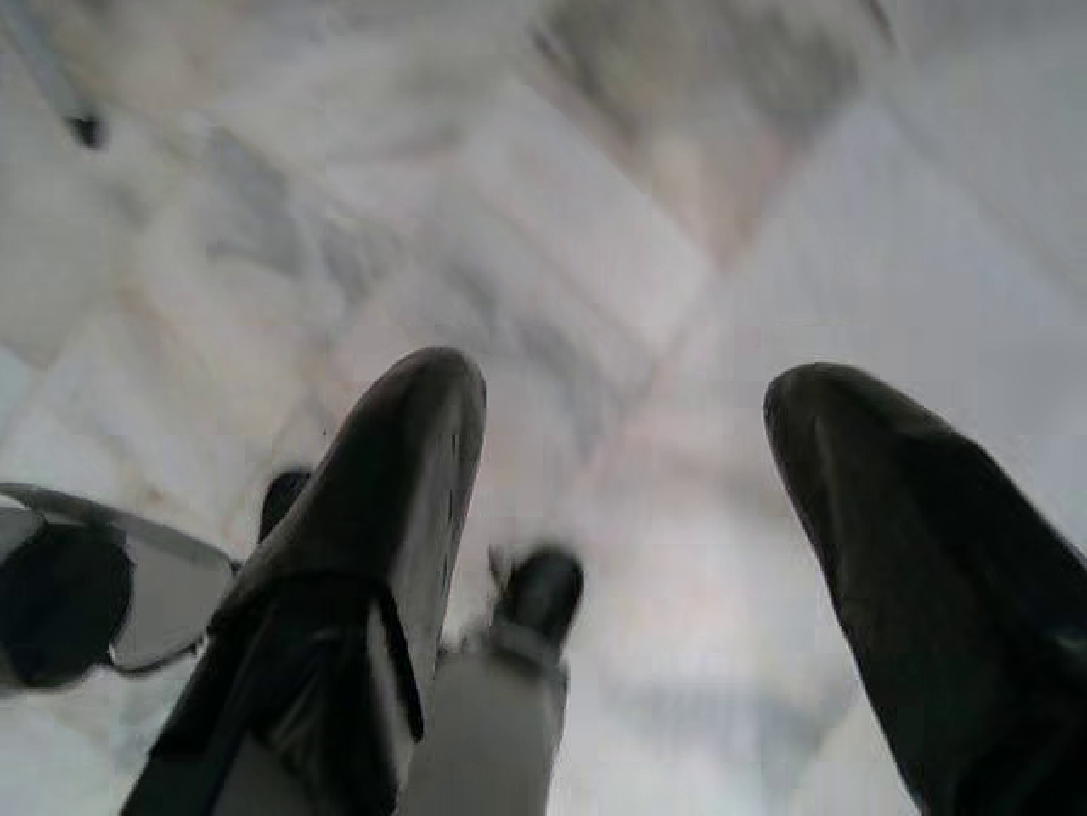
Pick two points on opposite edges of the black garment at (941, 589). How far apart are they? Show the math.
True size ≈ 2.4 cm
Edges: (843, 628), (1063, 542)
Apparent size = √((1063 − 843)² + (628 − 542)²) = 236 px
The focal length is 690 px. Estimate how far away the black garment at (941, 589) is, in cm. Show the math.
Depth = focal length × true size ÷ apparent size = 690 × 2.4 ÷ 236 = 7.0 cm
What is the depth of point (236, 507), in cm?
69.4
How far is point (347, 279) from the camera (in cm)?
71.2
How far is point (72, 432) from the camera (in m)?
0.725
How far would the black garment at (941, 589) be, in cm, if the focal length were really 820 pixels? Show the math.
Depth = focal length × true size ÷ apparent size = 820 × 2.4 ÷ 236 = 8.3 cm
